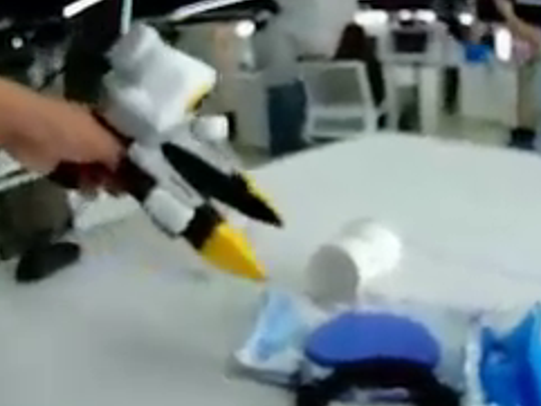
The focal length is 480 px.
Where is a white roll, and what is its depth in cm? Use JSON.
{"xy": [364, 250], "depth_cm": 41.4}
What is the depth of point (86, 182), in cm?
35.7
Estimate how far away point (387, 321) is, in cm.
39.4
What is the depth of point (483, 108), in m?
4.143
